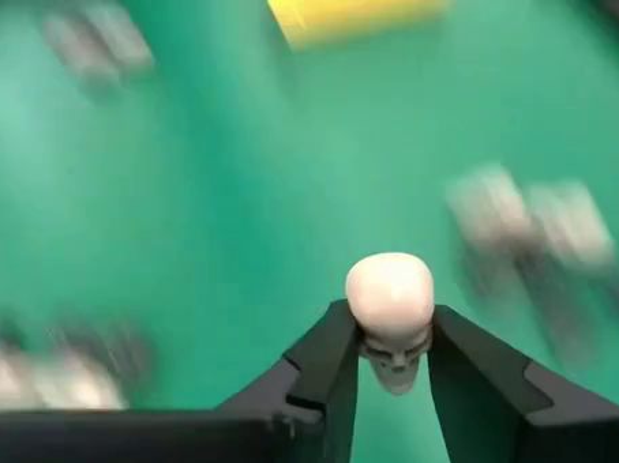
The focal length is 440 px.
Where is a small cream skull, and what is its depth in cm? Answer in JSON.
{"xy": [390, 307], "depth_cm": 9.1}
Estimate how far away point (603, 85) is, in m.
0.282
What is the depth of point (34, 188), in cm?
27.9
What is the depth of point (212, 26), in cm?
36.1
